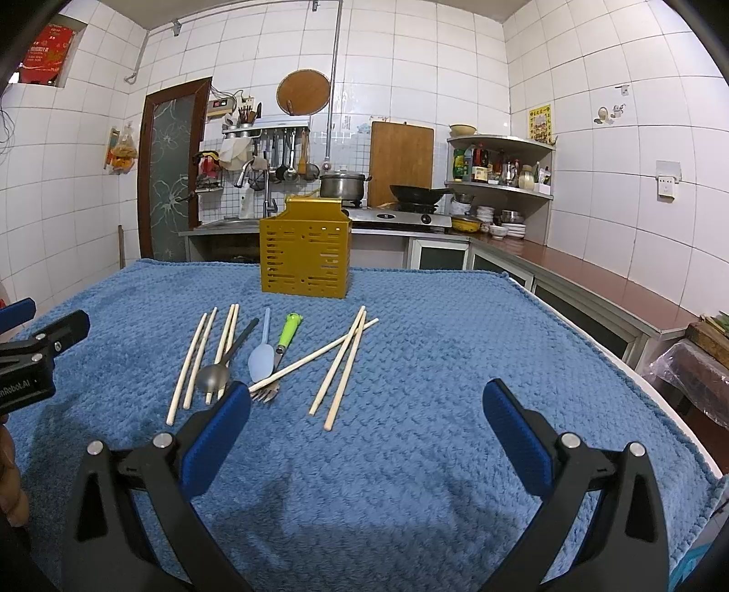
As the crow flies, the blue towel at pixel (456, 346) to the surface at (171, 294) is forty-nine centimetres.
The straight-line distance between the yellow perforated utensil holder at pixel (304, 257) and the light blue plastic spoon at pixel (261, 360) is twenty-three centimetres.
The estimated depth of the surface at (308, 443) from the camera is nineteen centimetres.
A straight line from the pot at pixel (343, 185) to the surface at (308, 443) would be one hundred forty centimetres long.
